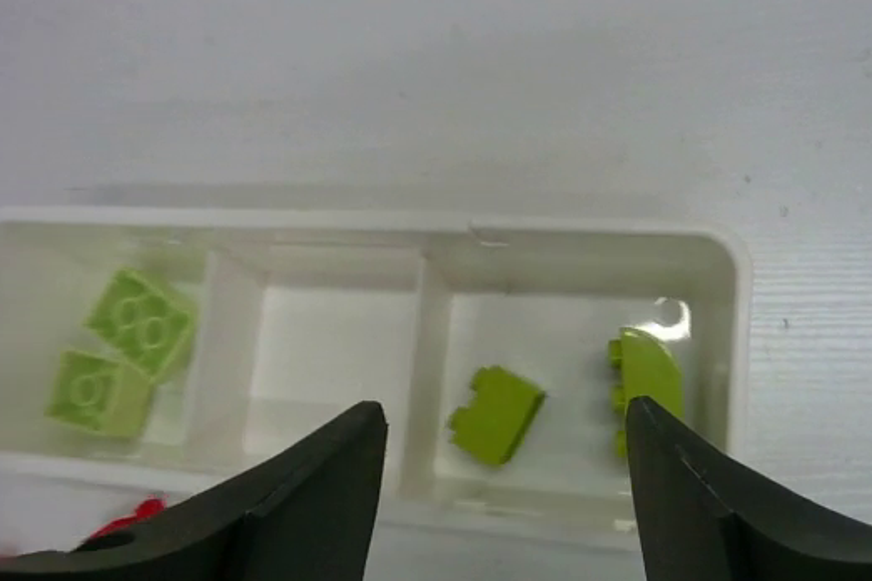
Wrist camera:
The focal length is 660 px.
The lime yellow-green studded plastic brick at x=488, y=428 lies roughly 3.3 inches from the fingertips.
